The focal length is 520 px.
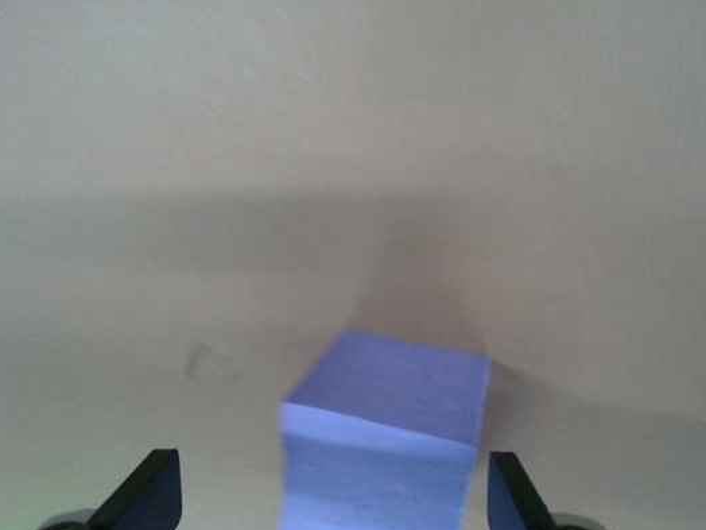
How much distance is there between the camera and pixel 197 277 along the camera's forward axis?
224 millimetres

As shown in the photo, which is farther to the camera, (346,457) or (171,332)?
(171,332)

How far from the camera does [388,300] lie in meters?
0.20

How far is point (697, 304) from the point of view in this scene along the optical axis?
16.7 cm

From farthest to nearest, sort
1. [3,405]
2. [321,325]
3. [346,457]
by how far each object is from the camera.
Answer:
[3,405] → [321,325] → [346,457]

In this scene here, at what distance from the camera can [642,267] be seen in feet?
0.56

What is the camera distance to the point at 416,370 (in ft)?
0.60

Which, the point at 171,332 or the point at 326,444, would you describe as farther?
the point at 171,332

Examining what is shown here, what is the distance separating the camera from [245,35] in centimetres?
19.1

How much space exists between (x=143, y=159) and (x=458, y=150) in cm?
12.8

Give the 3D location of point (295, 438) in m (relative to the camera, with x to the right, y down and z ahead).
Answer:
(-0.017, 0.052, 0.155)

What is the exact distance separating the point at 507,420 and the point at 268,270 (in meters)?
0.11

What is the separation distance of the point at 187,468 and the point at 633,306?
21.3 centimetres

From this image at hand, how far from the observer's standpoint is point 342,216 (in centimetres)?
19.7

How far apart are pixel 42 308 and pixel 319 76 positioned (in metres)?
0.18

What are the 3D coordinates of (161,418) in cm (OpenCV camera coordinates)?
(-9.3, 7.4, 25.2)

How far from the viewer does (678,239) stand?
0.16m

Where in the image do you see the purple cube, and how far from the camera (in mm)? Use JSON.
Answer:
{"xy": [383, 472], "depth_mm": 148}
